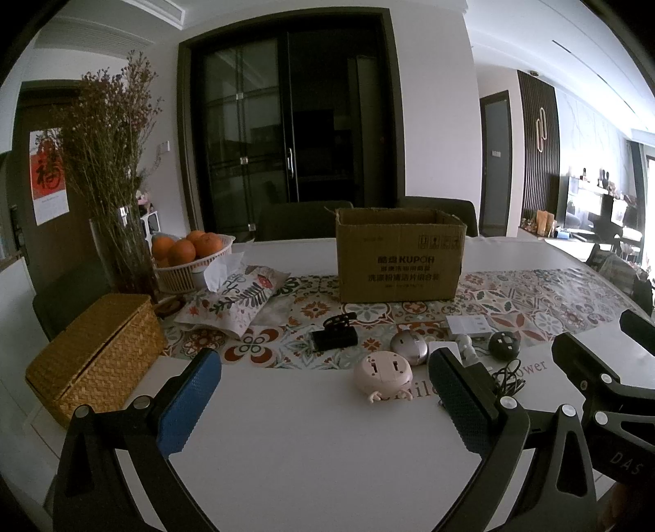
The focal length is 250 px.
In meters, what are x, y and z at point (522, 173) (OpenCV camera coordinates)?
(2.264, -1.201, 2.039)

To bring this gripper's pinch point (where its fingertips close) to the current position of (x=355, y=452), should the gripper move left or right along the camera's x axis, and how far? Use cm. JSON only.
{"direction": "right", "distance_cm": 3.1}

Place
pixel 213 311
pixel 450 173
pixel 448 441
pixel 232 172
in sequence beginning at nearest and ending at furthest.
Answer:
pixel 448 441, pixel 213 311, pixel 450 173, pixel 232 172

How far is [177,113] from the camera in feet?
4.298

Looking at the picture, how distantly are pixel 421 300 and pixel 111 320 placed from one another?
533 mm

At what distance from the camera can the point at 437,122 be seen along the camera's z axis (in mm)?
1300

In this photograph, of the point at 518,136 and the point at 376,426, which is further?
the point at 518,136

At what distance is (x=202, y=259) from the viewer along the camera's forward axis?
52.8 centimetres

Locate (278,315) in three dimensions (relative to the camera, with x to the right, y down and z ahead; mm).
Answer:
(-83, 67, 448)

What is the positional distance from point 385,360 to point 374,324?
0.124 metres

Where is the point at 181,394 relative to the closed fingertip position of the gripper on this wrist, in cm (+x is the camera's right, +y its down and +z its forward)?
(-4.9, 0.6, -6.0)

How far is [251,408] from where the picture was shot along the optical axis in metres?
0.267

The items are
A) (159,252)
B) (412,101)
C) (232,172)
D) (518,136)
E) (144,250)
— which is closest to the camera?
(144,250)

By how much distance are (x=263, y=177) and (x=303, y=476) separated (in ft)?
5.787

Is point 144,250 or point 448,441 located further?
point 144,250

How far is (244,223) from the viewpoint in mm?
1806

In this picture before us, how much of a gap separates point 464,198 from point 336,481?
1.818 meters

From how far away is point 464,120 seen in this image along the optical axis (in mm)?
1270

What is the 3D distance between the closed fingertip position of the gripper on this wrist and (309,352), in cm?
23.9

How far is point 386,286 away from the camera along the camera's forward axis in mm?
443

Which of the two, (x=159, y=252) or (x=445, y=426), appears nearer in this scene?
(x=445, y=426)

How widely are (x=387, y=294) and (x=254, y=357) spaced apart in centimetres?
25.6

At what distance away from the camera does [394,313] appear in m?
0.432

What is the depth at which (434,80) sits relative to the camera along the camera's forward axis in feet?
3.807

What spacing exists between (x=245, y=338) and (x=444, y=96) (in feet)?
5.900

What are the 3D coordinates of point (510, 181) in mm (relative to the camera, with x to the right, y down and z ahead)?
(2291, -1190, 2311)

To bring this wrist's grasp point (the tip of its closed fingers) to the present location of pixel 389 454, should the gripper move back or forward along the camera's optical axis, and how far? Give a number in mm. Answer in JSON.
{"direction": "forward", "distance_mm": 73}
